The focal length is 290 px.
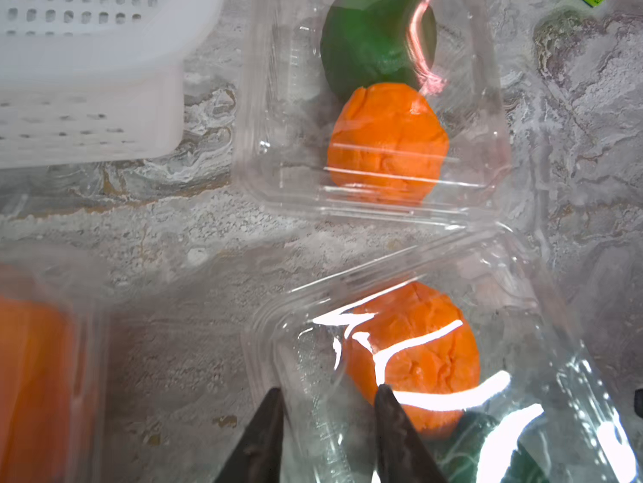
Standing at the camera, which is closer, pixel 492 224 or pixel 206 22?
pixel 206 22

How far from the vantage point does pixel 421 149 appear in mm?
143

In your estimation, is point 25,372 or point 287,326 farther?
point 287,326

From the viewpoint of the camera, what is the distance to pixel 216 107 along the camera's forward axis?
193 mm

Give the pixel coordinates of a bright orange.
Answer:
(415,352)

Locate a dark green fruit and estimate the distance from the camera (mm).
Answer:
(366,41), 161 mm

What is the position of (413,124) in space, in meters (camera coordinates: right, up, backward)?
(0.047, 0.055, -0.143)

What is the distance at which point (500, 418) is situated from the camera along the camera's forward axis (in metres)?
0.173

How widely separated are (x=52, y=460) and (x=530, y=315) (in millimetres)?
246

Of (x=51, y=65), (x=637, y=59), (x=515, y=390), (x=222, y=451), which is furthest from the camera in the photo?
(x=637, y=59)

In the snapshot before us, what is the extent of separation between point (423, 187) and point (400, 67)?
67 mm

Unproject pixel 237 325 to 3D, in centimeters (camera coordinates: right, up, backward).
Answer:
(-4.6, -4.4, -16.2)

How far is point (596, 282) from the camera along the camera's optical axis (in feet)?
0.682

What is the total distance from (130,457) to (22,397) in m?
0.076

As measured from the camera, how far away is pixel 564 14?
280mm

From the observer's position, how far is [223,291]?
6.51 inches

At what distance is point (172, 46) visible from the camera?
78 mm

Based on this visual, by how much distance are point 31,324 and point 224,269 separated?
0.081 m

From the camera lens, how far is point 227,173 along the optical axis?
0.183 metres
